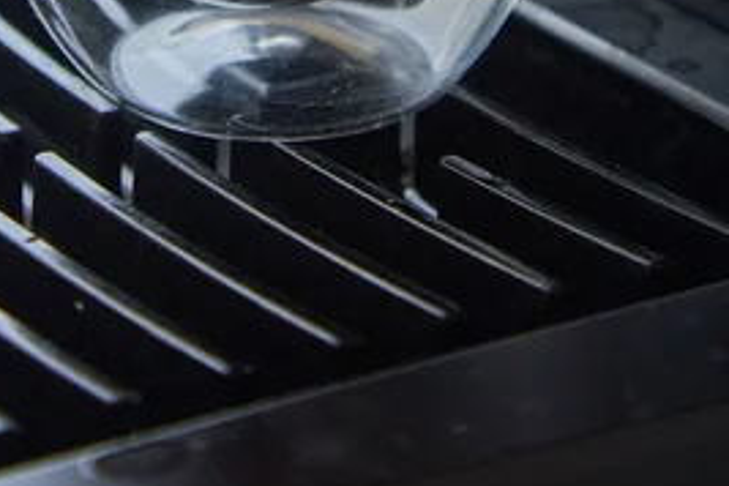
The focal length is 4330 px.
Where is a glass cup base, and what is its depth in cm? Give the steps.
Location: (274, 72)
Opposite edges: (113, 69), (438, 77)
Apparent size = sqrt((438 - 113)**2 + (77 - 69)**2) = 325 px
Actual size ~ 4.3 cm
Distance = focal length * actual size / apparent size = 4330 * 4.3 / 325 = 57.3 cm
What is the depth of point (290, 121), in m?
0.566
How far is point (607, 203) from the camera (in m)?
0.547
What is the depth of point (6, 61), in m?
0.582
